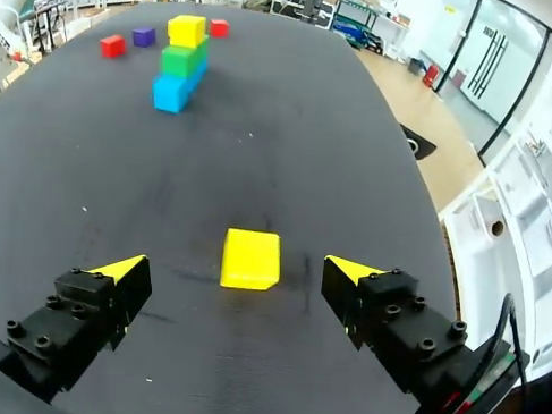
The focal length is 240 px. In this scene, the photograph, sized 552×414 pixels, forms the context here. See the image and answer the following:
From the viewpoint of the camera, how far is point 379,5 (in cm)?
290.5

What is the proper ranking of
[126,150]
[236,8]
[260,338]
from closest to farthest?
1. [260,338]
2. [126,150]
3. [236,8]

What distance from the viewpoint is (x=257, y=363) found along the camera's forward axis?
0.422 ft

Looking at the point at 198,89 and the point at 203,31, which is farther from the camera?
the point at 198,89

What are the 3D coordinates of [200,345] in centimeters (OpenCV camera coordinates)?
(-4.3, 8.7, 12.5)

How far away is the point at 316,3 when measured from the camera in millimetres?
1794

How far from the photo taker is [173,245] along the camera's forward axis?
154 mm

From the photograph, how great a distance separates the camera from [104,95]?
8.27 inches

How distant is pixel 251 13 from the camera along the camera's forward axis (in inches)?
20.72

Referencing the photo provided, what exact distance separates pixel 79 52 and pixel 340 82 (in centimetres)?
48.2

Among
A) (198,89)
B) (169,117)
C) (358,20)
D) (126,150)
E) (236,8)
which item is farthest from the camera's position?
(358,20)

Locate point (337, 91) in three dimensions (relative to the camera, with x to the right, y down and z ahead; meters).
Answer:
(0.103, -0.180, 0.343)

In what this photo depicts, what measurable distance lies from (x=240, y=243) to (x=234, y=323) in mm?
54

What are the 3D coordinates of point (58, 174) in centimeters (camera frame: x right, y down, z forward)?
(-19.1, -2.2, 14.6)

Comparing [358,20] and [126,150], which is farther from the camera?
[358,20]

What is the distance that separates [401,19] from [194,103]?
16.665ft

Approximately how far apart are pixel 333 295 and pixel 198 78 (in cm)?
28.5

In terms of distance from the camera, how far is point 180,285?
14.2 cm

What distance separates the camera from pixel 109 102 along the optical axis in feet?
0.675

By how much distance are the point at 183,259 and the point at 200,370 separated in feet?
0.252

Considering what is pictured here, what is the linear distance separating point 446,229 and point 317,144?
4.990ft

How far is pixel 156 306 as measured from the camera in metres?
0.129

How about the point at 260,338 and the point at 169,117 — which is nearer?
the point at 260,338
